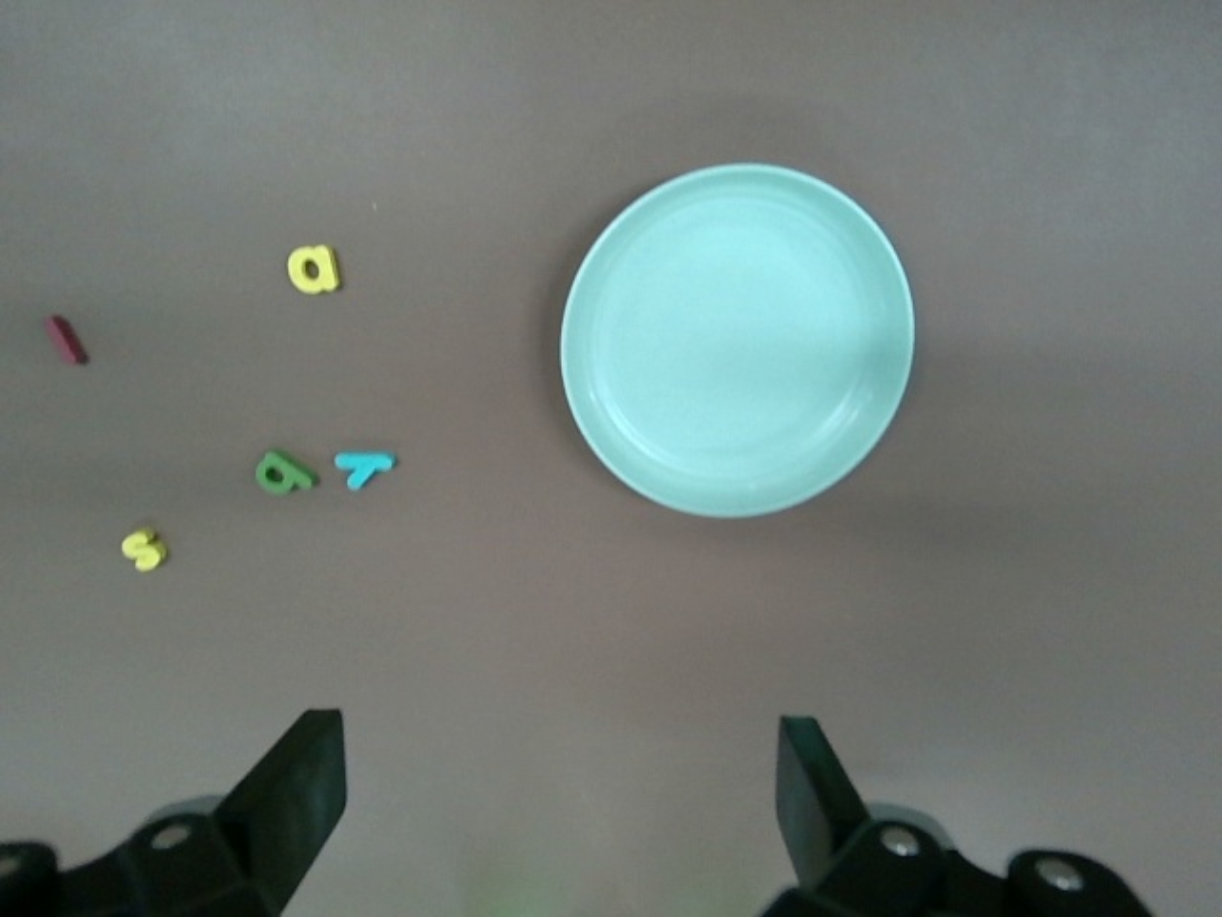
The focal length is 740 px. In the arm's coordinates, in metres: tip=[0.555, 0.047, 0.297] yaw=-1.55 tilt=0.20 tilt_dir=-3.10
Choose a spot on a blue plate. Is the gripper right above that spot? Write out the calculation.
Blue plate: at (736, 339)
Going straight down, the gripper lands at: (589, 412)
Error right in the image ~ 0.086 m
Error up in the image ~ 0.039 m
Image right, in the arm's axes = (cos(yaw), sin(yaw)) = (cos(-1.55), sin(-1.55)) = (0.021, -1.000)
Image up, in the arm's axes = (-sin(yaw), cos(yaw)) = (1.000, 0.021)
Move = error right * image right + error up * image up = 0.086 * (0.021, -1.000) + 0.039 * (1.000, 0.021) = (0.041, -0.085) m
Goal = tip + move = (0.555, 0.047) + (0.041, -0.085) = (0.596, -0.038) m
Distance to move = sqrt(0.041**2 + (-0.085)**2) = 0.094 m
Lined up (within 0.02 m)? 0.094 >= 0.02, so no
